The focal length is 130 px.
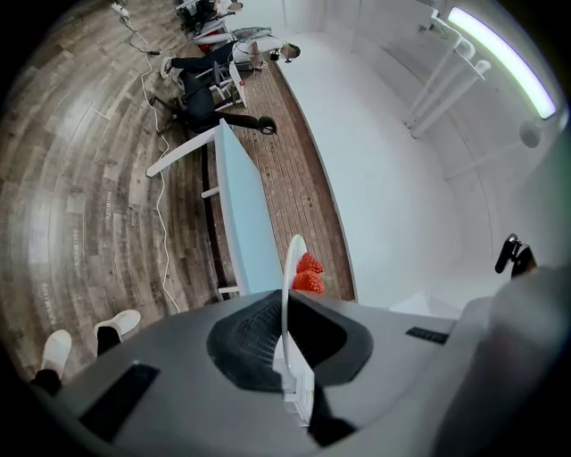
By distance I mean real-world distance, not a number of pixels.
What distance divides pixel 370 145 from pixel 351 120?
1.277ft

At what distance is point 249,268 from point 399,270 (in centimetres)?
142.2

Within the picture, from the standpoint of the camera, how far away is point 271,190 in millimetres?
1366

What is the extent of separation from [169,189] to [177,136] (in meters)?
0.631

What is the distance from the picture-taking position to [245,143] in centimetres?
142.5

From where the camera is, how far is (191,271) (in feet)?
3.279

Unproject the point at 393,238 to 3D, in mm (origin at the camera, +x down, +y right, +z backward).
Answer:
(119, 1057, -1120)

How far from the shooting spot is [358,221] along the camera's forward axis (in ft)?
3.811

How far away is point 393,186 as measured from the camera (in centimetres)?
114.8

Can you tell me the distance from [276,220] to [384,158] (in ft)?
4.416

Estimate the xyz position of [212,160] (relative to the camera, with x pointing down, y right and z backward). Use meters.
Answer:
(-0.837, -0.925, -1.469)

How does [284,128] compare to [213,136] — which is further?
[284,128]

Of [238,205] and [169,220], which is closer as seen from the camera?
[238,205]

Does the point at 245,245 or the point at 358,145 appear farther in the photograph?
the point at 358,145

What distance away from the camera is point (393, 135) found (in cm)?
117.2

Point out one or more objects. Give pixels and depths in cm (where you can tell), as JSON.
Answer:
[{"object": "table", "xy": [243, 219], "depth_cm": 66.9}, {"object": "plate", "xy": [289, 277]}]

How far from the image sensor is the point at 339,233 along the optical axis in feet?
4.247

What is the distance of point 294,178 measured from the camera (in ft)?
4.459
